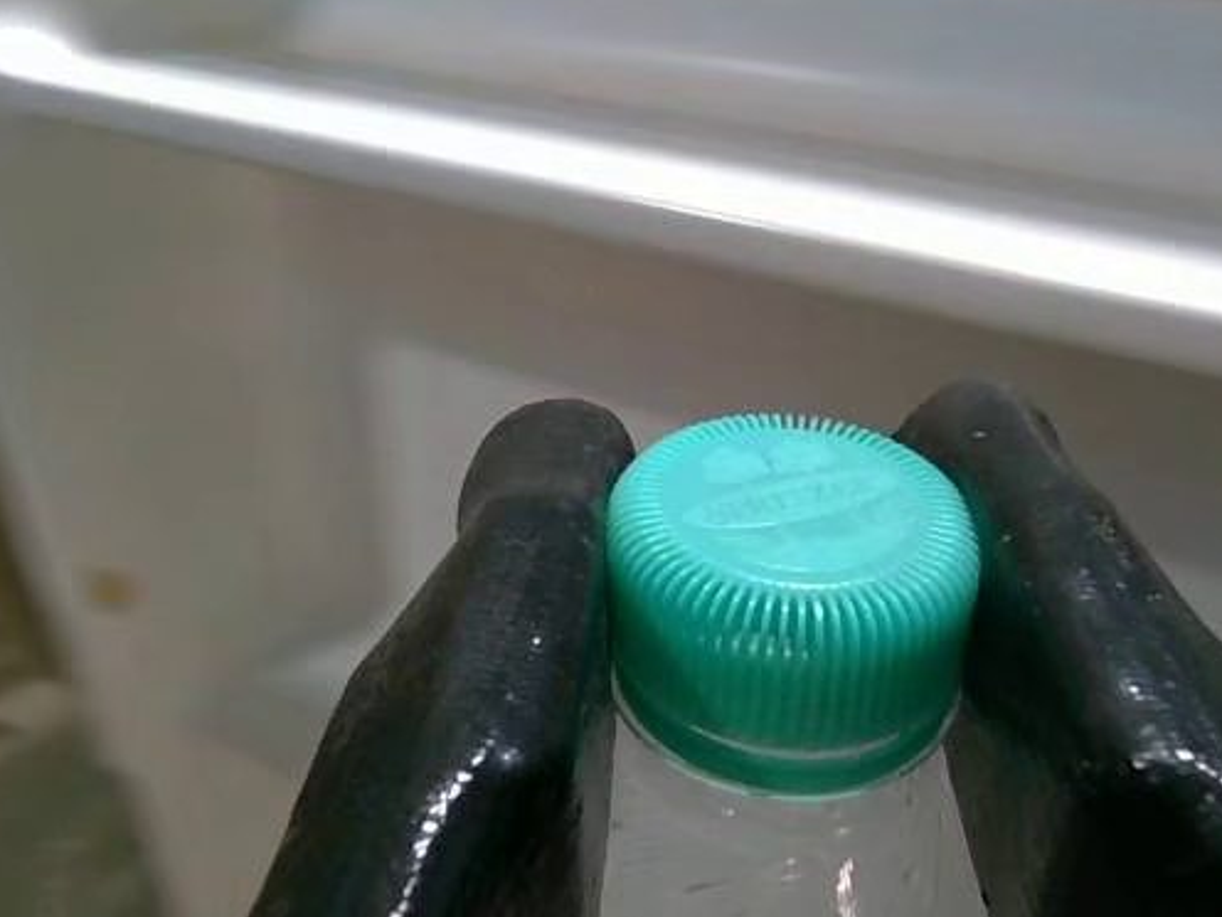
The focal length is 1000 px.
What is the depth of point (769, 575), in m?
0.07
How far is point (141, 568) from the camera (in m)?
0.29
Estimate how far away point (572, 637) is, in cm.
6.5
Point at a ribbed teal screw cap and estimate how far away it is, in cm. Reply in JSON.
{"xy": [792, 553], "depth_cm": 7.2}
